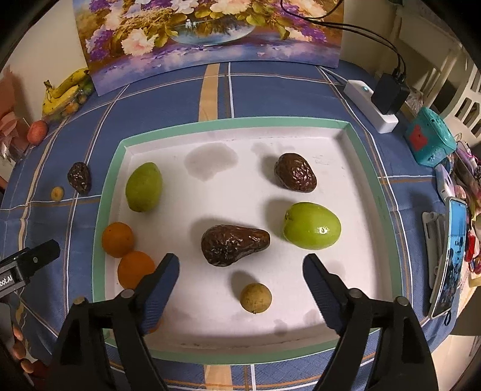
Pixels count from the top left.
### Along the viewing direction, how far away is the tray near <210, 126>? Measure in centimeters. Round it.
About 20 cm.

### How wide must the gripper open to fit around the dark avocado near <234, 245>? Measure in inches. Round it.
About 1 in.

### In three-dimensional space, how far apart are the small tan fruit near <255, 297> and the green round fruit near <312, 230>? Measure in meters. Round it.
About 0.07 m.

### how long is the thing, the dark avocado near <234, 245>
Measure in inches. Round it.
About 2 in.

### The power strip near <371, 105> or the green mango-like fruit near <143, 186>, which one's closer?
The green mango-like fruit.

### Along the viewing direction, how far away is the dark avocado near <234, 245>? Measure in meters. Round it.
About 0.14 m.

